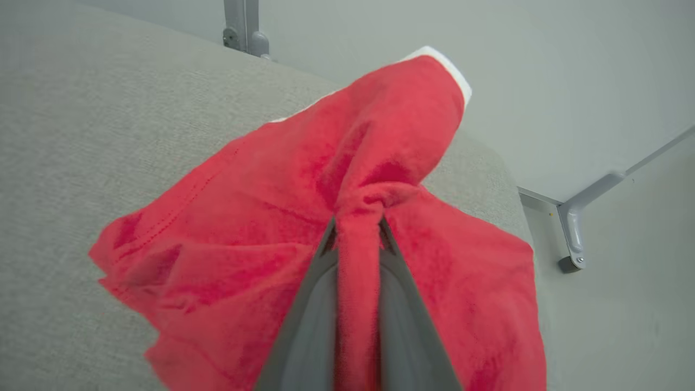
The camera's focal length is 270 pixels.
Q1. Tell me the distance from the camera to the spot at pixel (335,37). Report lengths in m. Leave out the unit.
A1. 0.566

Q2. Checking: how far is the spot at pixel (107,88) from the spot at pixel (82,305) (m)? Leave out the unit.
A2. 0.193

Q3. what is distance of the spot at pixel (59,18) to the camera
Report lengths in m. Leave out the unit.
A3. 0.285

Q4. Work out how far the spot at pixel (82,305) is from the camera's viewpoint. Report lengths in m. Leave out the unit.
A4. 0.145

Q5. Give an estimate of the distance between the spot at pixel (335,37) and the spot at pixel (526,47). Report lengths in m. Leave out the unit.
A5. 0.378

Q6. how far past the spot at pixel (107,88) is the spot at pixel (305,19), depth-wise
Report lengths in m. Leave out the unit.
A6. 0.318

